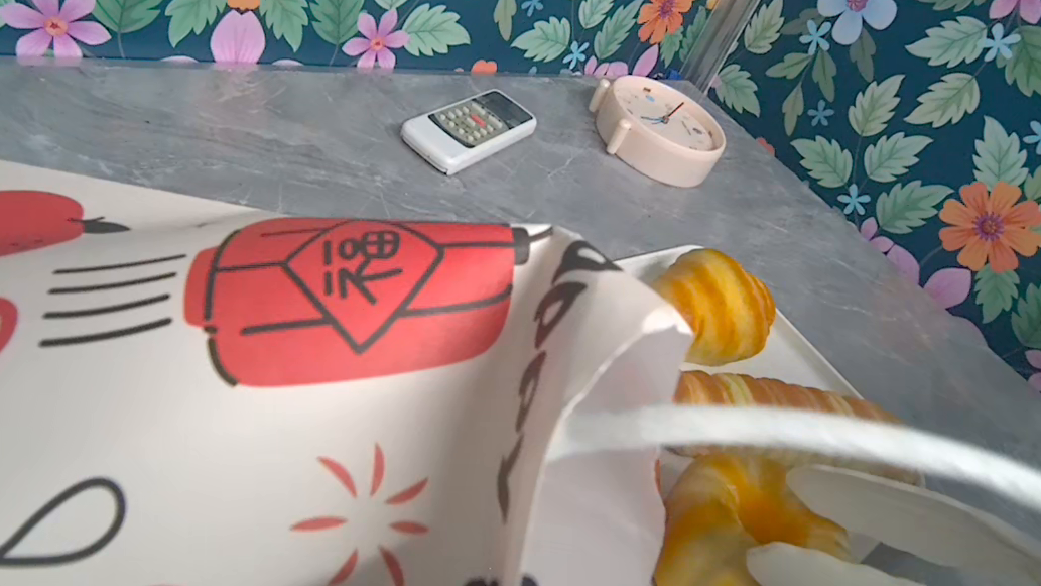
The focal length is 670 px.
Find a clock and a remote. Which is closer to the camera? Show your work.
Clock: at (661, 134), depth ~ 64.2 cm
Remote: at (480, 126), depth ~ 54.9 cm
Depths: 54.9 < 64.2
Closer to the camera: remote
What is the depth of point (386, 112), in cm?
54.2
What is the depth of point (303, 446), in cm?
12.5
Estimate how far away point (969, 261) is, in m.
0.701
